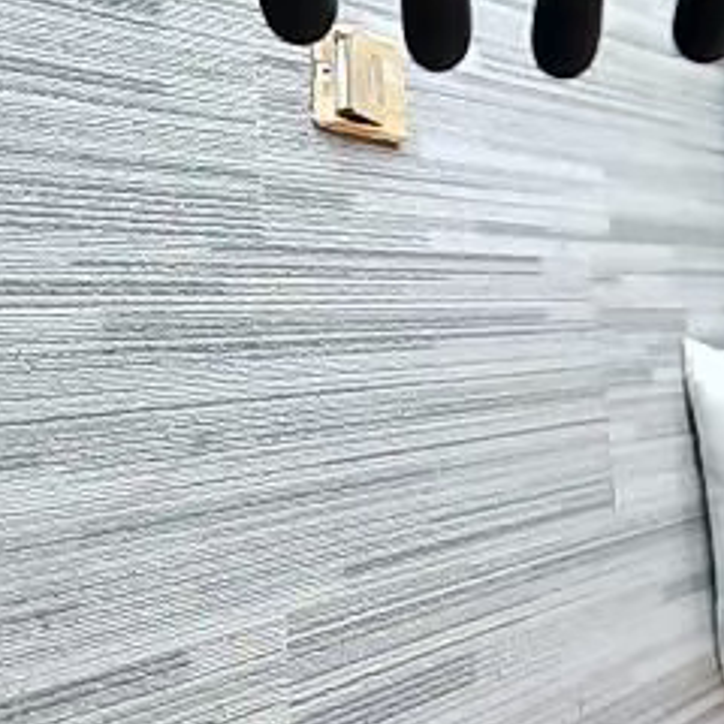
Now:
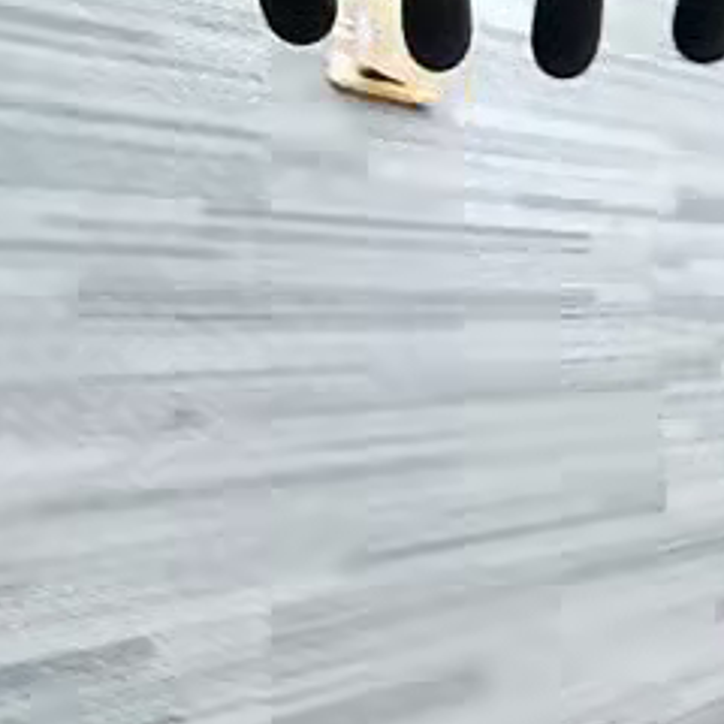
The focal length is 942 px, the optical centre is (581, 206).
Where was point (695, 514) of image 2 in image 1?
[638, 508]
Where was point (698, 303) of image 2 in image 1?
[632, 314]
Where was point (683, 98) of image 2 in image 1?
[612, 129]
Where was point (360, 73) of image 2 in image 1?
[338, 114]
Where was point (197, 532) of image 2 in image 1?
[221, 548]
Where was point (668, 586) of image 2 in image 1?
[620, 574]
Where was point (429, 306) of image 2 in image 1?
[409, 327]
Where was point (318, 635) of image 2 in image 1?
[329, 637]
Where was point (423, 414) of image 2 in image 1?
[409, 428]
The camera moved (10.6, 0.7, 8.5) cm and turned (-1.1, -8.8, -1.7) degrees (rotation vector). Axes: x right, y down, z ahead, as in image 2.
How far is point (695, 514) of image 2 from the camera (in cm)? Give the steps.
Match in image 1: (638, 508)
Lens distortion: small
With the camera's turn undone = (638, 508) rotated by (1.1, 8.8, 1.7) degrees = (776, 498)
Disparity in x = 776 - 695 = 81 px
Pixels from centre = 776 - 581 = 195 px
Depth = (focal length * move right - pixels from centre * move ahead) / disparity = (942 * 10.6 - 195 * 8.5) / 81 = (9985.2 - 1657.5) / 81 = 8327.7 / 81 = 102.8 cm
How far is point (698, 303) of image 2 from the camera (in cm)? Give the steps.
Match in image 1: (632, 314)
Lens distortion: small
With the camera's turn undone = (632, 314) rotated by (1.1, 8.8, 1.7) degrees = (776, 301)
Disparity in x = 776 - 698 = 78 px
Pixels from centre = 776 - 581 = 195 px
Depth = (focal length * move right - pixels from centre * move ahead) / disparity = (942 * 10.6 - 195 * 8.5) / 78 = (9985.2 - 1657.5) / 78 = 8327.7 / 78 = 106.8 cm
